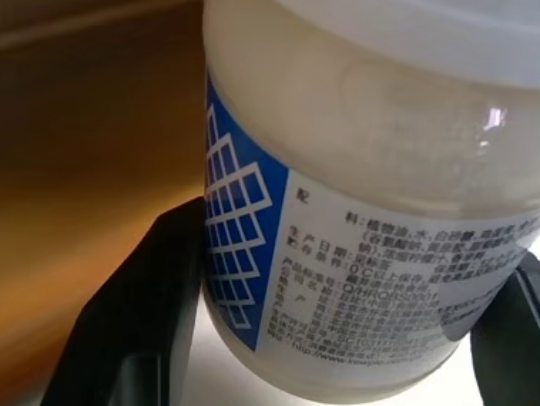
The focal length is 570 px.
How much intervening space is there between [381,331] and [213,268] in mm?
28

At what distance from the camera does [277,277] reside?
0.244ft

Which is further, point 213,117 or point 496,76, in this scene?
point 213,117

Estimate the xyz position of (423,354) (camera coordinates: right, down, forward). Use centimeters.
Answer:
(2.3, 2.3, 8.4)

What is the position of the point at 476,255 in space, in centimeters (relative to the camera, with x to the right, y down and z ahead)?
(2.5, 0.6, 6.6)

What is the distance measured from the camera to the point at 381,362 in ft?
0.273

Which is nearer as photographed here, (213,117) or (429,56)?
(429,56)

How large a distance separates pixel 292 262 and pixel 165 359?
2.0cm

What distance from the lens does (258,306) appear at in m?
0.081

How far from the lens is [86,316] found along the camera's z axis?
7.6 centimetres

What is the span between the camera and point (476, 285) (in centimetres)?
7.2

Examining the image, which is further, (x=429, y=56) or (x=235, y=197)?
(x=235, y=197)

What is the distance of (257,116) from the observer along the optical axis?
0.202ft

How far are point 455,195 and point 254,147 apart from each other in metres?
0.023

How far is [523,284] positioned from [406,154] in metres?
0.039

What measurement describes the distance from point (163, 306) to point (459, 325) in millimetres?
42

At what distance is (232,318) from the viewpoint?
90mm

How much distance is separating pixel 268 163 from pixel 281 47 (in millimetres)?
13

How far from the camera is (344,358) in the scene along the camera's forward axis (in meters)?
0.082

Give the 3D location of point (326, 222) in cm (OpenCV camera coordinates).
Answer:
(0.7, 0.2, 6.4)

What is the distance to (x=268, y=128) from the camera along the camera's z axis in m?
0.061
